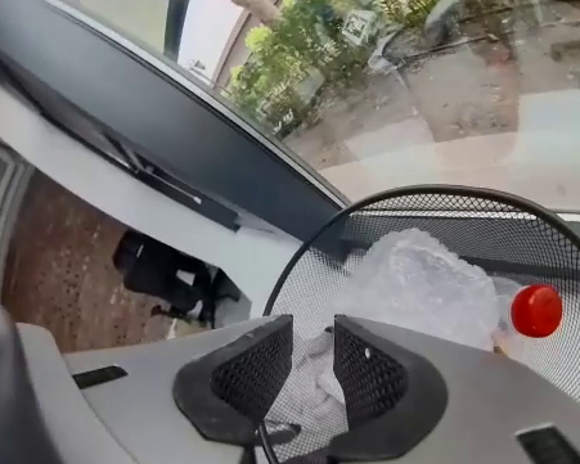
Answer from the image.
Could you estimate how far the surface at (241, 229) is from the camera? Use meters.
1.137 m

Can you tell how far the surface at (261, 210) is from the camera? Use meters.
0.337 m

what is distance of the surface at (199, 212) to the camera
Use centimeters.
106.9 cm

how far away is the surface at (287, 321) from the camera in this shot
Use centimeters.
10.2 cm

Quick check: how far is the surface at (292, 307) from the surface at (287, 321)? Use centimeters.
43.2 cm

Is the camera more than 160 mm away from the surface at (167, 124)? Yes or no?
yes

